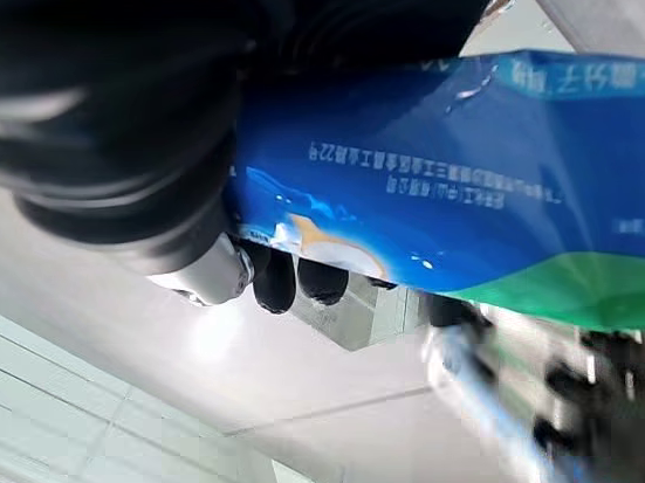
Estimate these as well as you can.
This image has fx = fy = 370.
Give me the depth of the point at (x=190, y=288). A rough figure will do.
~0.10 meters
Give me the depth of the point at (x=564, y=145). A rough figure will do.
~0.07 meters
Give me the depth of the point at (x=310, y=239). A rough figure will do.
~0.09 meters
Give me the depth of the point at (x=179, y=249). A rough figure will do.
~0.08 meters
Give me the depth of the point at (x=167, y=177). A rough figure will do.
~0.06 meters
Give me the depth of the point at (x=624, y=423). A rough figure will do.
~0.17 meters
